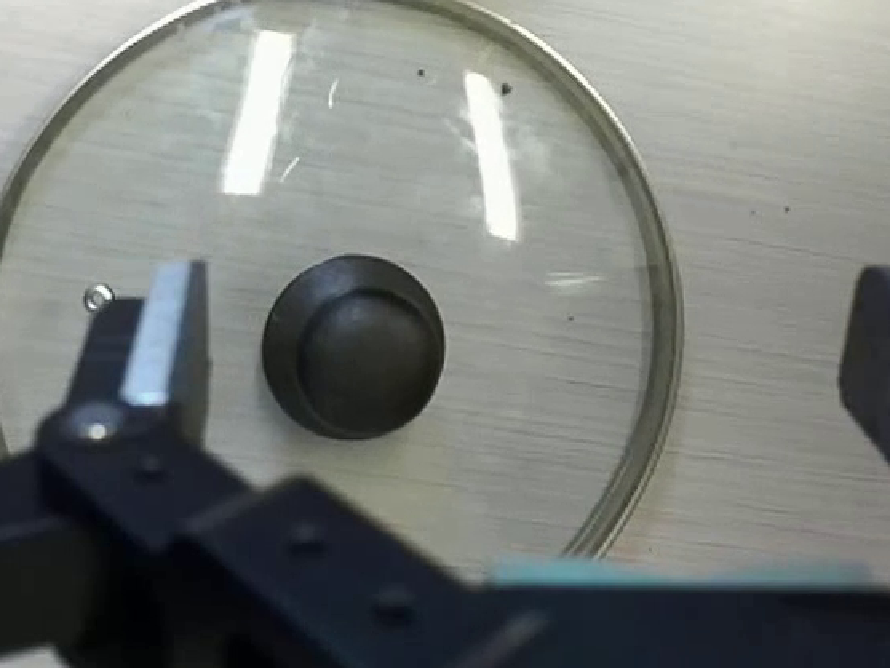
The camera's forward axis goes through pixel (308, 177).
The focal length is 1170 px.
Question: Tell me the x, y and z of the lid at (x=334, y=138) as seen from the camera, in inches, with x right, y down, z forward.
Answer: 0.5, -0.5, 16.3

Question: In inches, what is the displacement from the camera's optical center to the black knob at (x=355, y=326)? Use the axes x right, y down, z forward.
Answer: 0.7, 1.9, 14.4

